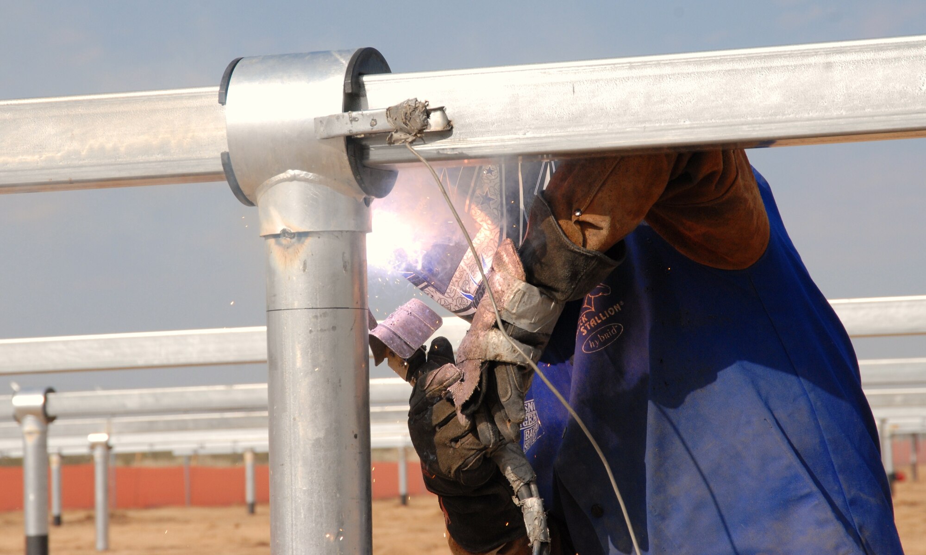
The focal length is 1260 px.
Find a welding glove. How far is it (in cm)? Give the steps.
Pixel: (522, 320)
Opposite edges: (479, 438), (561, 229)
Span in pixels = sqrt((561 - 479)**2 + (438 - 229)**2) = 225 px
Actual span ~ 27.2 cm
Depth = focal length * actual span / span in pixels = 1260 * 27.2 / 225 = 152.3 cm
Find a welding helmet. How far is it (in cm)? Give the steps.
Pixel: (481, 218)
Opposite edges: (420, 288), (518, 163)
Span in pixels = sqrt((518 - 420)**2 + (288 - 163)**2) = 159 px
Actual span ~ 22.4 cm
Depth = focal length * actual span / span in pixels = 1260 * 22.4 / 159 = 177.5 cm
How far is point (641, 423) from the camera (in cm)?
180.2
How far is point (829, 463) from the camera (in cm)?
174.9
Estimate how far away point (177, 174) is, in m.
1.34
